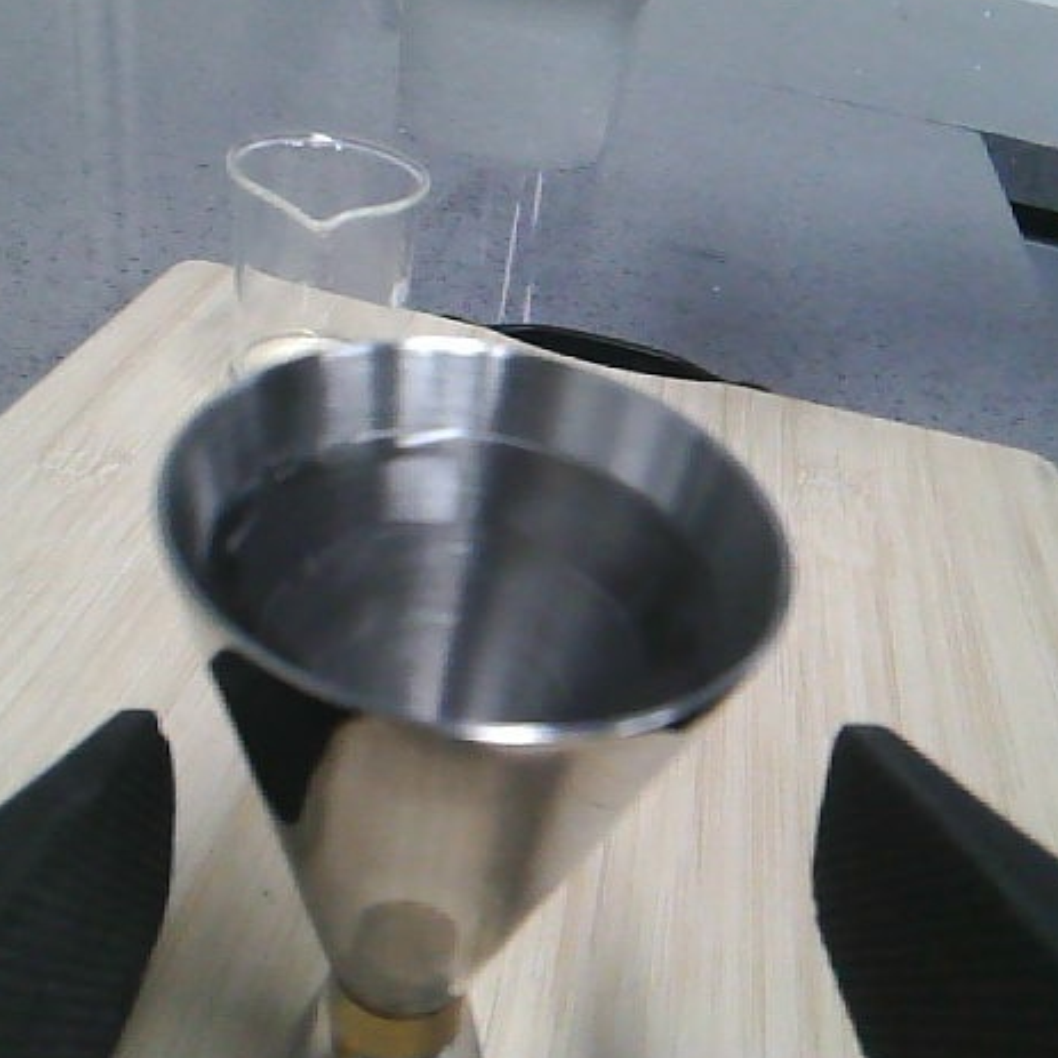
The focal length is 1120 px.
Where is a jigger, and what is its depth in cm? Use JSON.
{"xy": [476, 576], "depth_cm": 10.3}
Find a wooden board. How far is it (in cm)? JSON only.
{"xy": [5, 613], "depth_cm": 22.6}
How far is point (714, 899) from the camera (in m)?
0.198
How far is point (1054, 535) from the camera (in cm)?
30.7
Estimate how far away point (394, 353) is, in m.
0.099
